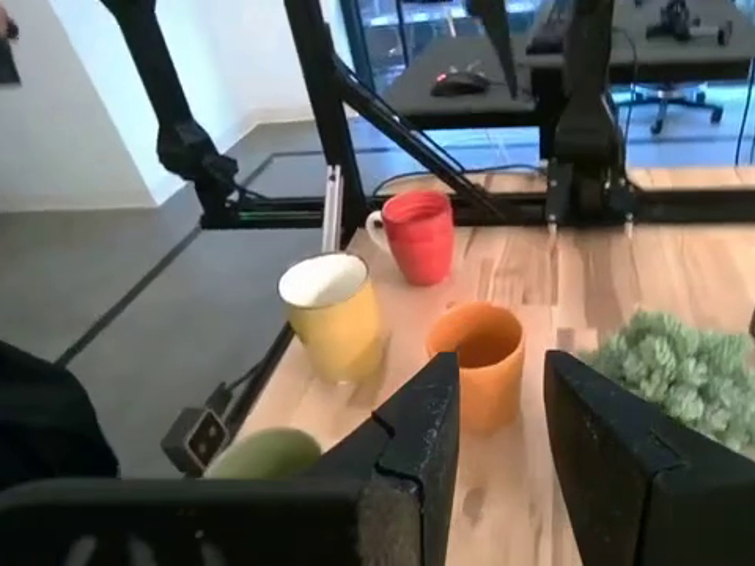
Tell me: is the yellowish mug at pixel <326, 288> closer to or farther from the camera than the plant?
Farther.

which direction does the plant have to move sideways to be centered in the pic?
Left.

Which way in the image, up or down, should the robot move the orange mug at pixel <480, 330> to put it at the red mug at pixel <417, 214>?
Up.

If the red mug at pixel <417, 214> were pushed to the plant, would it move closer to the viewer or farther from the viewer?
Closer.

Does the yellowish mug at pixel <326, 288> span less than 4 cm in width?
No.

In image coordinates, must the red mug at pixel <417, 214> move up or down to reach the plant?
Down.

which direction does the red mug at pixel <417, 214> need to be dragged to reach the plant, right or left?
Right.

